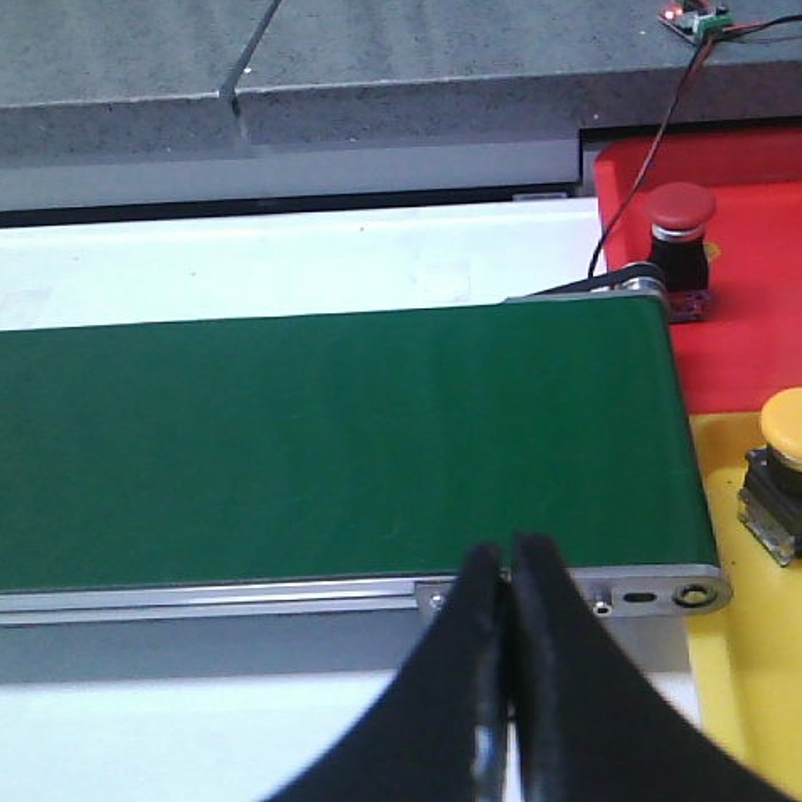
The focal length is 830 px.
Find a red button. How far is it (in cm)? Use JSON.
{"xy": [681, 204], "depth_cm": 43.9}
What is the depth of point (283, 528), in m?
0.321
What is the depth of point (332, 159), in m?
0.574
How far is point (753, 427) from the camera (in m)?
0.396
